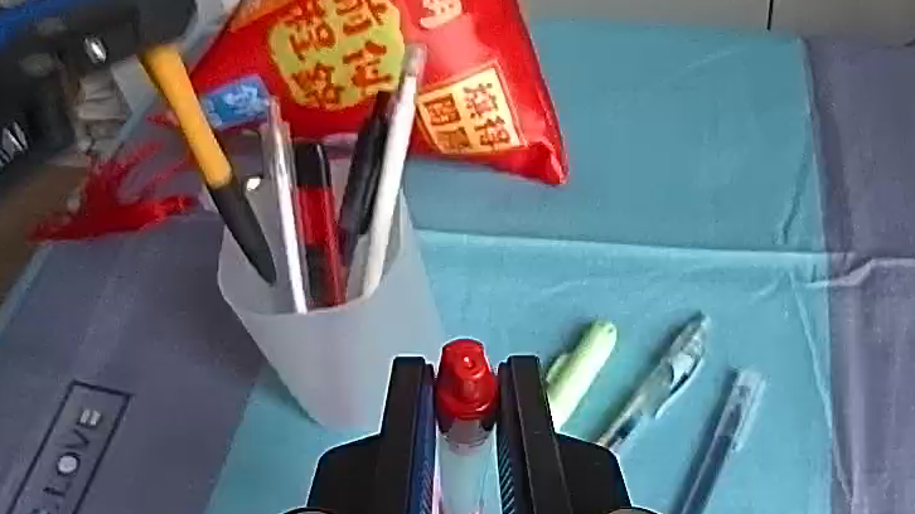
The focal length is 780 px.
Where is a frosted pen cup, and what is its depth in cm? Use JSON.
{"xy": [332, 339], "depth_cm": 25.7}
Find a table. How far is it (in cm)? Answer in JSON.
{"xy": [911, 226], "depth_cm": 33.5}
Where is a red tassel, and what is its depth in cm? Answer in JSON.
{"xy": [117, 200], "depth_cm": 43.2}
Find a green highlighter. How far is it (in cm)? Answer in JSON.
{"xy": [580, 358], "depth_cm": 31.3}
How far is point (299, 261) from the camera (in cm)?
29.0
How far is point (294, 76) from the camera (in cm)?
35.8
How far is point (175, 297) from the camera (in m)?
0.380
